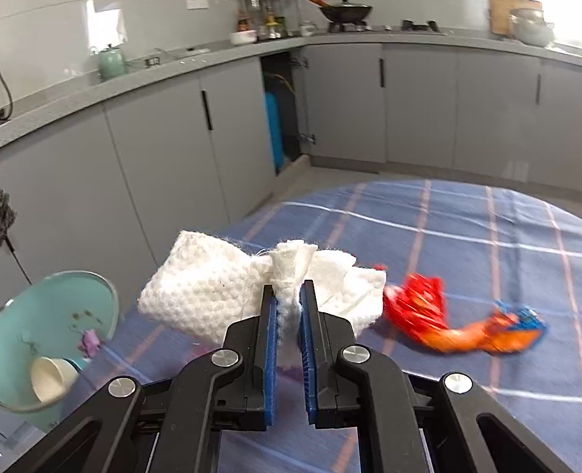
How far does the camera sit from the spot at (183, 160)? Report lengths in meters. 1.07 m.
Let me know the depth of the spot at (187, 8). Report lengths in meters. 1.49 m.
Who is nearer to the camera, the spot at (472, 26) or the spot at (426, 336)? The spot at (426, 336).
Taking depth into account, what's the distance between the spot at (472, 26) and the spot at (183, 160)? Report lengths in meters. 1.87 m.
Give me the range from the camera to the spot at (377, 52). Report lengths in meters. 1.44 m.
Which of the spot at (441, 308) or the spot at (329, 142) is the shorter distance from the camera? The spot at (441, 308).
